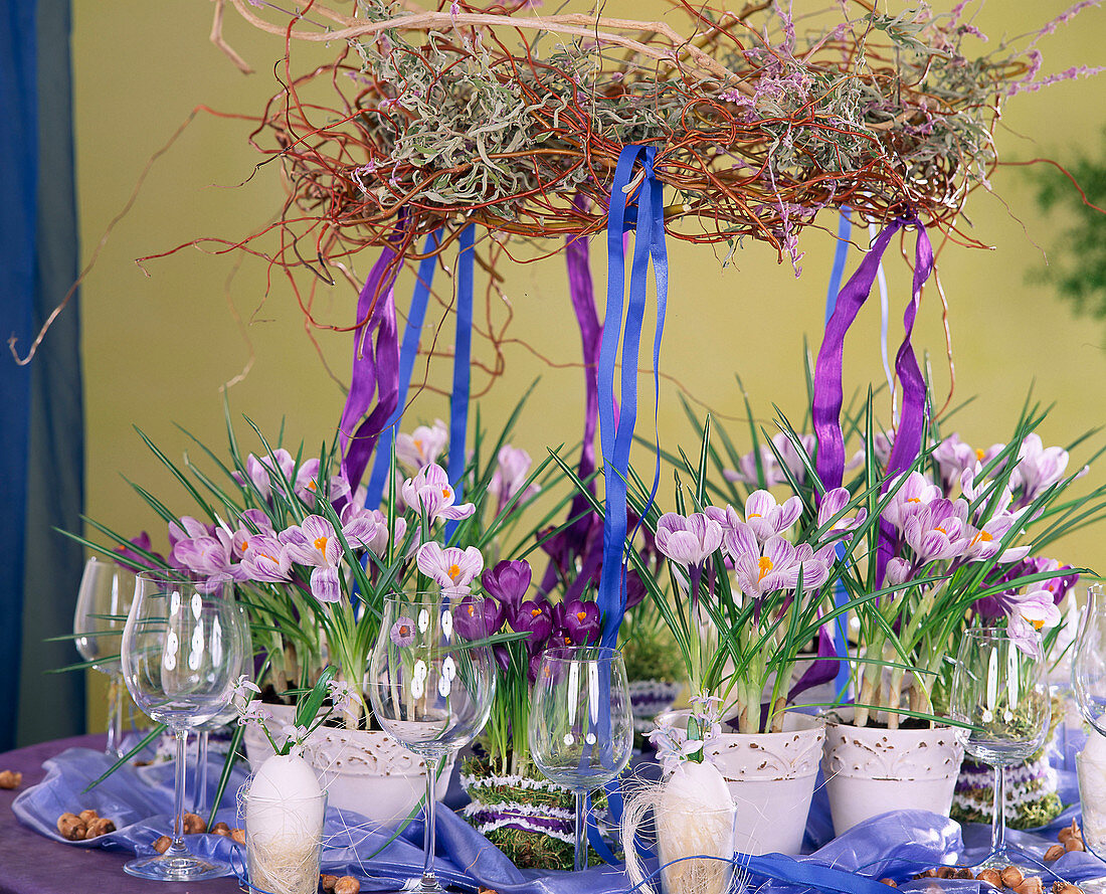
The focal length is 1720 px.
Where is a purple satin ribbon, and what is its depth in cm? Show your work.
Location: (902, 366)
Endpoints: (878, 582), (895, 220)
Apparent size = √((895 - 878)² + (582 - 220)²) = 362 px
Real size ≈ 28.3 cm
Depth = focal length × real size / apparent size = 1720 × 28.3 / 362 = 134.5 cm
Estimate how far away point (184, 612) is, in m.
1.27
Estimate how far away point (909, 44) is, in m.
1.29
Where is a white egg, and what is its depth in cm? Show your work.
Location: (285, 801)
Endpoints: (278, 840), (292, 754)
Apparent size = √((292 - 278)² + (840 - 754)²) = 87 px
Real size ≈ 5.9 cm
Depth = focal length × real size / apparent size = 1720 × 5.9 / 87 = 116.6 cm
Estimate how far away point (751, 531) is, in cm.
122.6
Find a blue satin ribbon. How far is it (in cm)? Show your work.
Location: (631, 350)
Endpoints: (609, 647), (640, 146)
Apparent size = √((640 - 609)² + (647 - 146)²) = 502 px
Real size ≈ 37.6 cm
Depth = focal length × real size / apparent size = 1720 × 37.6 / 502 = 128.8 cm
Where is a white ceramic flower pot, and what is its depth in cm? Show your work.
Location: (371, 773)
Endpoints: (305, 748), (439, 800)
Apparent size = √((439 - 305)² + (800 - 748)²) = 144 px
Real size ≈ 11.1 cm
Depth = focal length × real size / apparent size = 1720 × 11.1 / 144 = 132.6 cm
